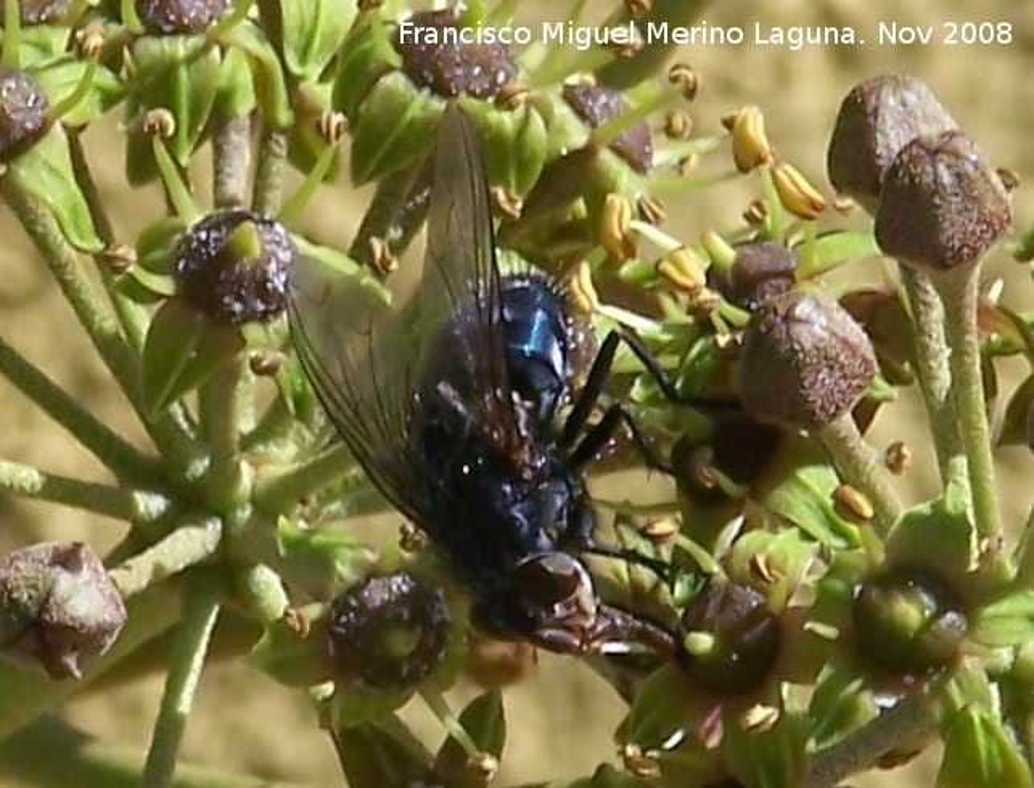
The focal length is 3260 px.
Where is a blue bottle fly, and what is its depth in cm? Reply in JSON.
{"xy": [473, 417], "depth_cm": 8.4}
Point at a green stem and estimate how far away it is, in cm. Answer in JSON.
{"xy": [972, 391], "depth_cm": 7.9}
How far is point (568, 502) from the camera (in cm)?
8.6
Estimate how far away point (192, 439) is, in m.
0.090
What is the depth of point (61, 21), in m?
0.091
